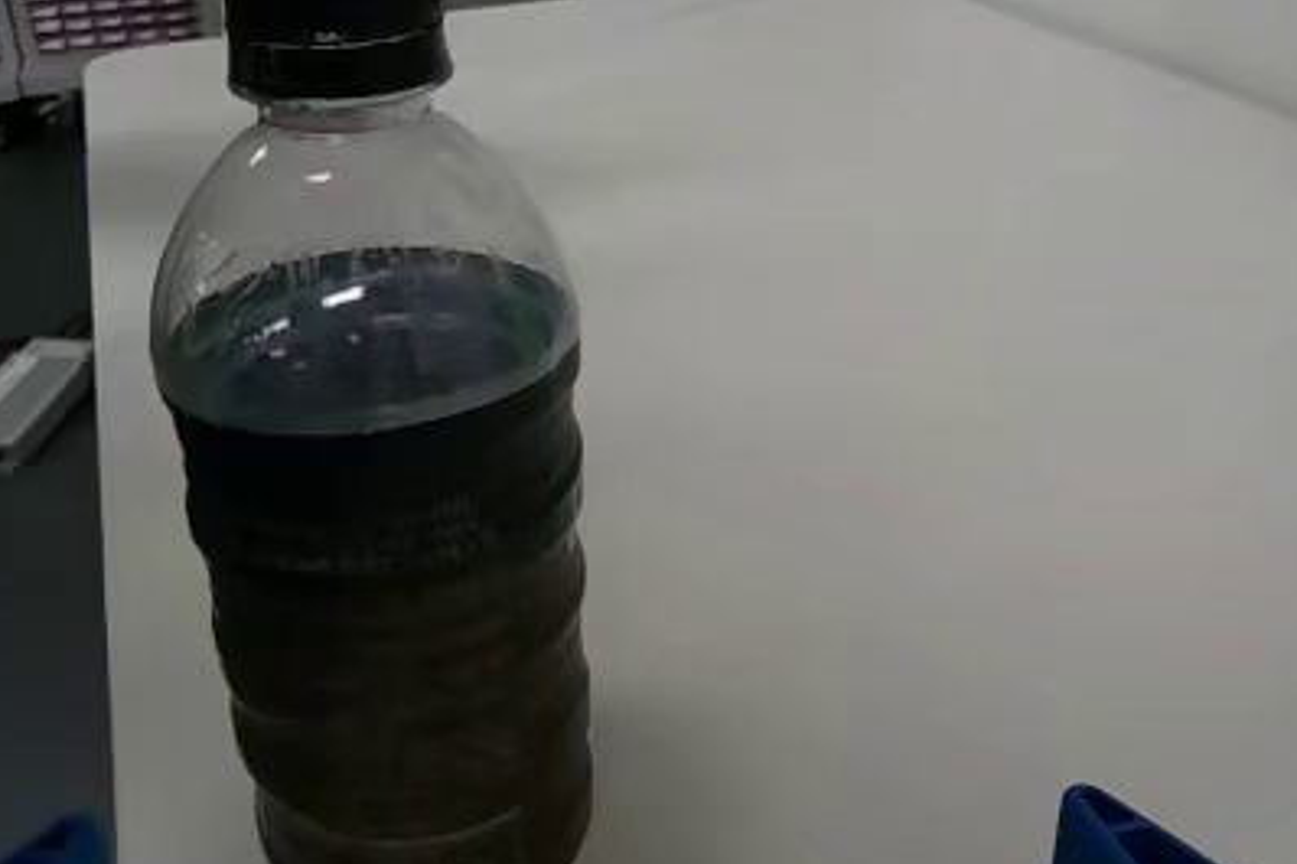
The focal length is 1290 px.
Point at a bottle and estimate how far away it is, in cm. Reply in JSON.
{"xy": [366, 370], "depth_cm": 18.1}
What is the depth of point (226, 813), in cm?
28.2
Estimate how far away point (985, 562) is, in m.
0.352
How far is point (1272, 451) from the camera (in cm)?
39.5
